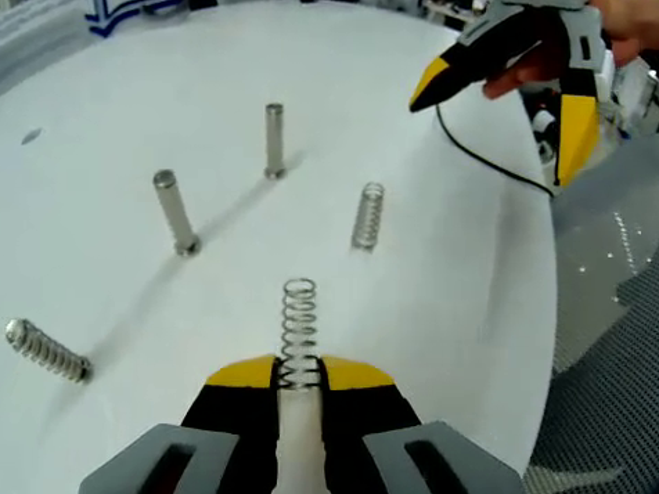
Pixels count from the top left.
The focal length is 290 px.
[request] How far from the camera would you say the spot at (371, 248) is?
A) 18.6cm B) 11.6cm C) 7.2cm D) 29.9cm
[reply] A
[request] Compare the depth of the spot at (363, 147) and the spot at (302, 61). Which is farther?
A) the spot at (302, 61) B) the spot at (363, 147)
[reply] A
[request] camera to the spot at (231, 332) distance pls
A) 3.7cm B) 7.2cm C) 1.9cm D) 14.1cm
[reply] D
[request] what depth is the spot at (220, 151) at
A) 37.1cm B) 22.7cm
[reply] B
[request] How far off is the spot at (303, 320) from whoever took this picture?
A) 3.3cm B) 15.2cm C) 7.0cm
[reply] B
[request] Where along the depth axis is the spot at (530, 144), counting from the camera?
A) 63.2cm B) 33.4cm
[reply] B
